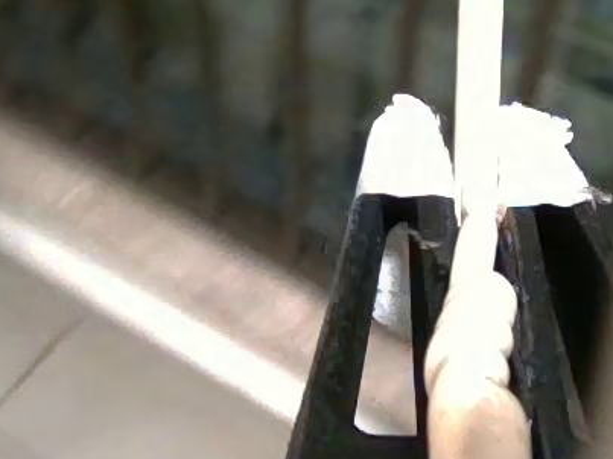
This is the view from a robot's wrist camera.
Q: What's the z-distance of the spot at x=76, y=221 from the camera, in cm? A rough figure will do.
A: 147
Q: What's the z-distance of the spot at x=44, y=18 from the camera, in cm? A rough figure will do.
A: 136
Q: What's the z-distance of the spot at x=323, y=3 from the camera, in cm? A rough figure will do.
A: 101
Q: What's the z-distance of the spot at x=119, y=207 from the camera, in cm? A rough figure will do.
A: 147
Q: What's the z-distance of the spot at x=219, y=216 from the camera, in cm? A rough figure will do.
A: 140
